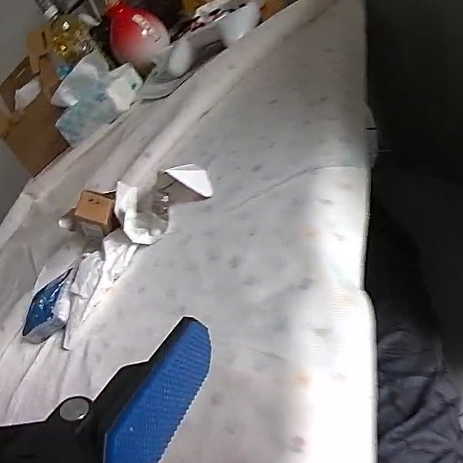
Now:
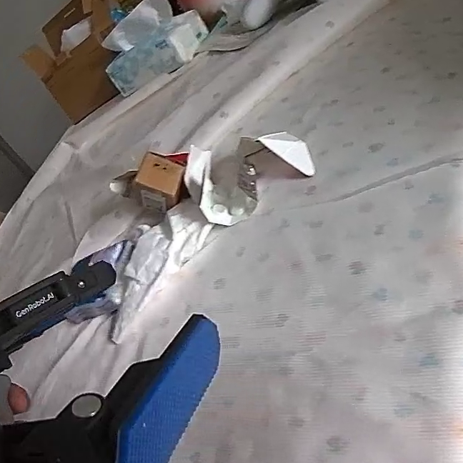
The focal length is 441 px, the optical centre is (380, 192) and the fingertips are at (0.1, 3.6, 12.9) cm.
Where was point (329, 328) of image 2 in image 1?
[213, 311]
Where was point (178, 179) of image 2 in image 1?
[108, 210]
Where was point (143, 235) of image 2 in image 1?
[85, 259]
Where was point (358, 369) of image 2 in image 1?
[231, 339]
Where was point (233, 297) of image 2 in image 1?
[150, 299]
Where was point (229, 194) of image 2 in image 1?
[150, 219]
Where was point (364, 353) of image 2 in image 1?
[236, 326]
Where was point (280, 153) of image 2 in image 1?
[184, 181]
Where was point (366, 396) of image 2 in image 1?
[235, 359]
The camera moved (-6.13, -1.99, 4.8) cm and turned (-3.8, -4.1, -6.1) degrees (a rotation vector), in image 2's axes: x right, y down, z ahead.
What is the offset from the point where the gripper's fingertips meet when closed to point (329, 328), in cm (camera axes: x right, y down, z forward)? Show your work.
In image 1: (213, 311)
Lens distortion: too large to triangulate
Estimated depth ≈ 19.7 cm
Right of the camera ≈ -2.4 cm
Down from the camera ≈ 6.3 cm
From the fingertips = (right, down, depth) - fingertips = (-2.4, 6.3, 19.7) - (0.1, 3.6, 12.9) = (-2.5, 2.7, 6.8) cm
Would closing now pinch that exact spot? no
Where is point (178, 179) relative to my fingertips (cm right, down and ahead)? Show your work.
In image 1: (108, 210)
Lens distortion: too large to triangulate
Estimated depth ≈ 28.0 cm
Right of the camera ≈ -13.9 cm
Down from the camera ≈ -0.9 cm
From the fingertips = (right, down, depth) - fingertips = (-13.9, -0.9, 28.0) - (0.1, 3.6, 12.9) = (-14.0, -4.5, 15.1) cm
Would closing now pinch that exact spot? no
